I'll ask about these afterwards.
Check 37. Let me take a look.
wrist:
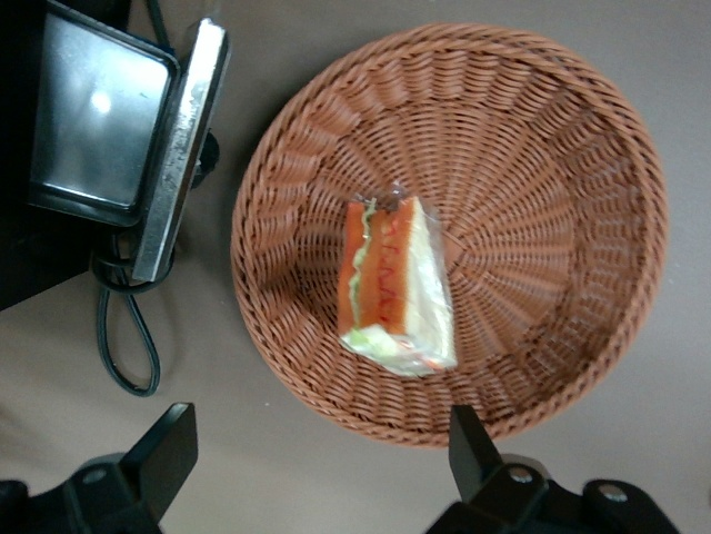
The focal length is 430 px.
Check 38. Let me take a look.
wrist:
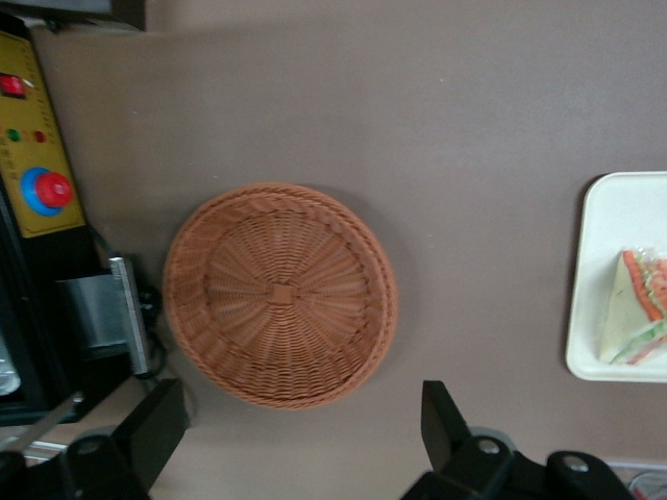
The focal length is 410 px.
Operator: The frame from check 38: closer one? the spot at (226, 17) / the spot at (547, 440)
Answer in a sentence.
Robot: Between the spot at (547, 440) and the spot at (226, 17), the nearer to the camera turns out to be the spot at (226, 17).
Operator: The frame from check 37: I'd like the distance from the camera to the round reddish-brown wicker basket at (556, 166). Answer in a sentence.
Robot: Relative to the camera, the round reddish-brown wicker basket at (556, 166) sits at a depth of 314 mm.
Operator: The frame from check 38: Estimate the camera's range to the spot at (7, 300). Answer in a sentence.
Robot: The estimated depth of the spot at (7, 300) from the camera is 438 mm.
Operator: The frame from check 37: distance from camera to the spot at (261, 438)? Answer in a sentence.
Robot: Relative to the camera, the spot at (261, 438) sits at a depth of 392 mm.
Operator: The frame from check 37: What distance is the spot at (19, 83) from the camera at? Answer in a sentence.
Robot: The spot at (19, 83) is at a depth of 217 mm.
